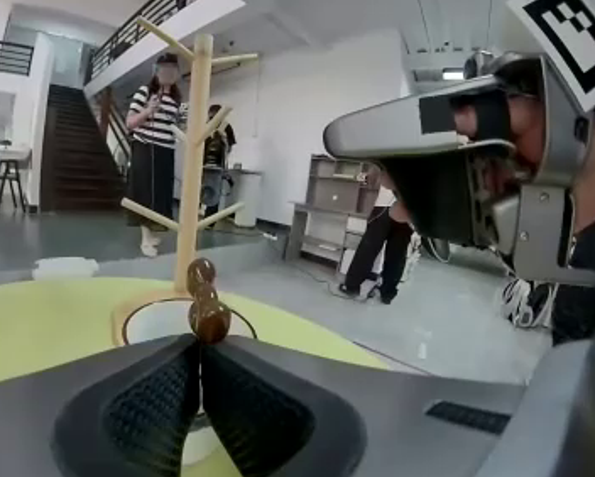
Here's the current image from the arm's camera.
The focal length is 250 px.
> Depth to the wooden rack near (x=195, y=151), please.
about 9 in
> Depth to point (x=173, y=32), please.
about 92 in
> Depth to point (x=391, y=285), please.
about 96 in
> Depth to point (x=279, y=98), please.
about 128 in
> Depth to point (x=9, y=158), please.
about 60 in
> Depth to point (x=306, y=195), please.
about 130 in
